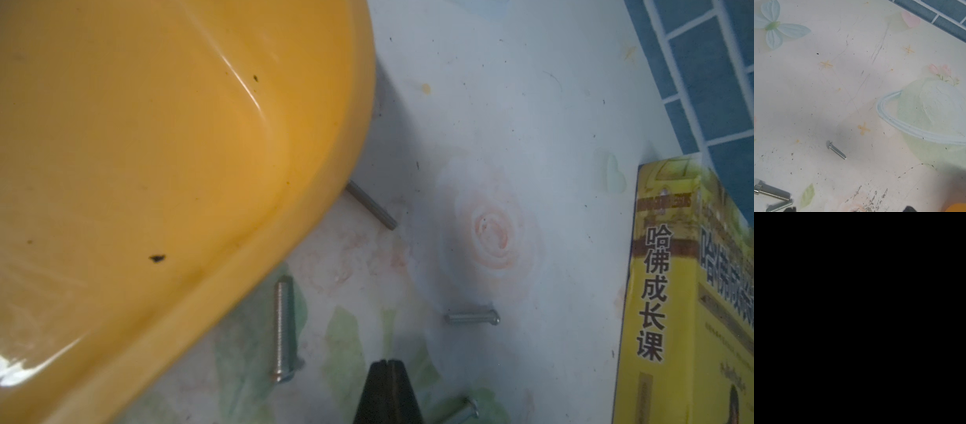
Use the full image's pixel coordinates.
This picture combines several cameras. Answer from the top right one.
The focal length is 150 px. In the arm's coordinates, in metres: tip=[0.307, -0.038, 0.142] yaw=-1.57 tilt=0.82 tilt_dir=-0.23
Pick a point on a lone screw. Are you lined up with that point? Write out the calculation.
Lone screw: at (836, 149)
Spot straight below the gripper: (827, 191)
Gap right in the picture: about 0.012 m
Gap up in the picture: about 0.057 m
Picture right, in the arm's axes = (cos(yaw), sin(yaw)) = (cos(-1.57), sin(-1.57)) = (0.001, -1.000)
Picture up, in the arm's axes = (-sin(yaw), cos(yaw)) = (1.000, 0.001)
Move = gap right * picture right + gap up * picture up = 0.012 * (0.001, -1.000) + 0.057 * (1.000, 0.001) = (0.057, -0.012) m
Target = tip + move = (0.307, -0.038) + (0.057, -0.012) = (0.364, -0.050) m
Length of the move = sqrt(0.057^2 + (-0.012)^2) = 0.058 m
Lined up (within 0.02 m)? 0.058 >= 0.02, so no
